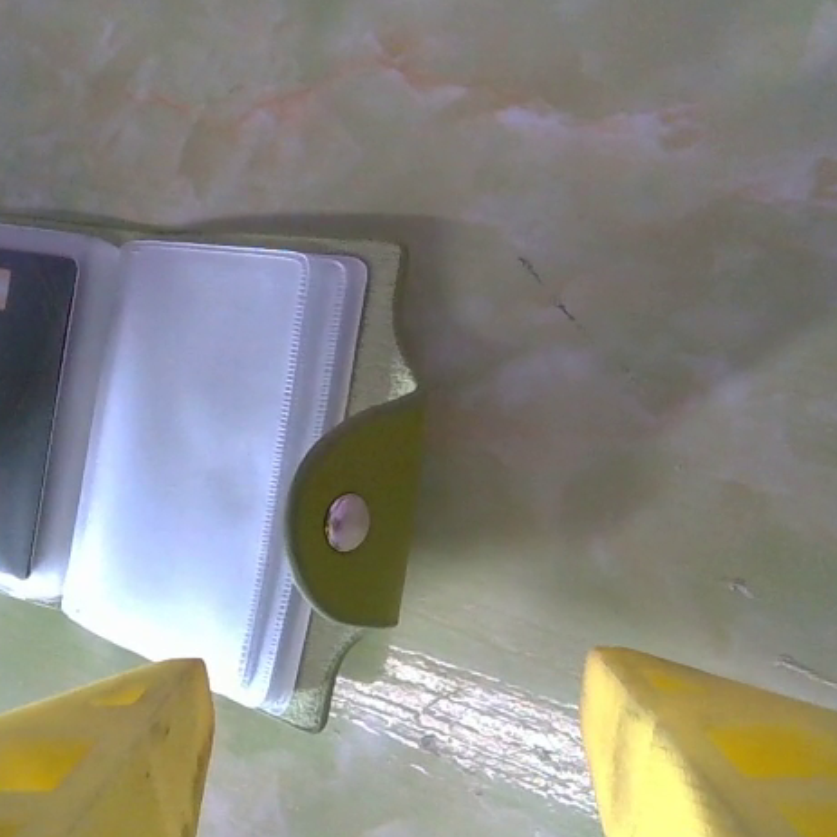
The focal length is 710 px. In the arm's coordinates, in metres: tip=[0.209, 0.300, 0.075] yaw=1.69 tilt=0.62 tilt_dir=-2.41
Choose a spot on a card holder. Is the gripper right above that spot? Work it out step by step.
Card holder: at (378, 449)
Where the gripper would land: (506, 596)
Offset right in the picture ≈ -0.015 m
Offset up in the picture ≈ 0.032 m
Picture right, in the arm's axes = (cos(yaw), sin(yaw)) = (cos(1.69), sin(1.69)) = (-0.119, 0.993)
Picture up, in the arm's axes = (-sin(yaw), cos(yaw)) = (-0.993, -0.119)
Move = offset right × picture right + offset up × picture up = -0.015 × (-0.119, 0.993) + 0.032 × (-0.993, -0.119) = (-0.030, -0.019) m
Target = tip + move = (0.209, 0.300) + (-0.030, -0.019) = (0.179, 0.281) m
Length of the move = √((-0.030)² + (-0.019)²) = 0.036 m
Lined up (within 0.02 m)? 0.036 ≥ 0.02, so no
